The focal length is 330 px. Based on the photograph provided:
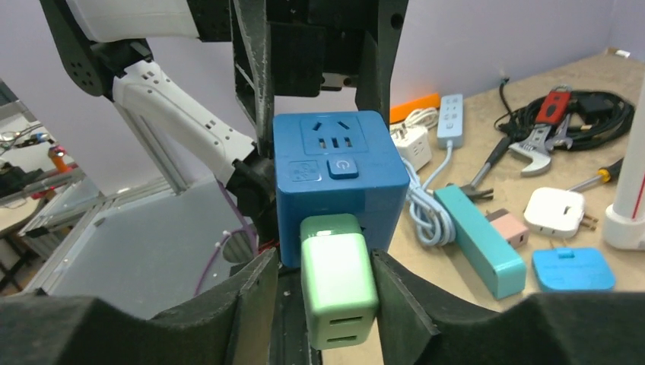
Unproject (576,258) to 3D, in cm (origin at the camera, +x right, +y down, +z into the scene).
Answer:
(26.5, 7.6, 34.9)

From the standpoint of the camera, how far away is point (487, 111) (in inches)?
26.22

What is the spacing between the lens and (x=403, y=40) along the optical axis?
0.691 meters

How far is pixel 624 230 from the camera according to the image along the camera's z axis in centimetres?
33.2

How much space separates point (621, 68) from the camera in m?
0.645

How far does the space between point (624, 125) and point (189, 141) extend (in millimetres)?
643

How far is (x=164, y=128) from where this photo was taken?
0.462 metres

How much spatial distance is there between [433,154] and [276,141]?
501 millimetres

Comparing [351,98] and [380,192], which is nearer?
[380,192]

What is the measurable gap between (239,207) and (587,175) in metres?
0.495

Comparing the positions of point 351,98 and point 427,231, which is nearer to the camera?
point 427,231

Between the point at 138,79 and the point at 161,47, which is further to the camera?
the point at 161,47

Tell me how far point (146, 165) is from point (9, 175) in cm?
77.5

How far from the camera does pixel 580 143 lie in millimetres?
495

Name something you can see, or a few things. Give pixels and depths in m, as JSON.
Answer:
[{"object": "teal box", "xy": [479, 239], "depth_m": 0.367}, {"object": "plug", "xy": [338, 289], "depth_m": 0.115}]

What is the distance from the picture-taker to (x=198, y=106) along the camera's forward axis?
0.464 metres

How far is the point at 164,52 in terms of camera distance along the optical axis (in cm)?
65.9

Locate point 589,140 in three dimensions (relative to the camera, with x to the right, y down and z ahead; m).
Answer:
(0.395, -0.071, 0.494)
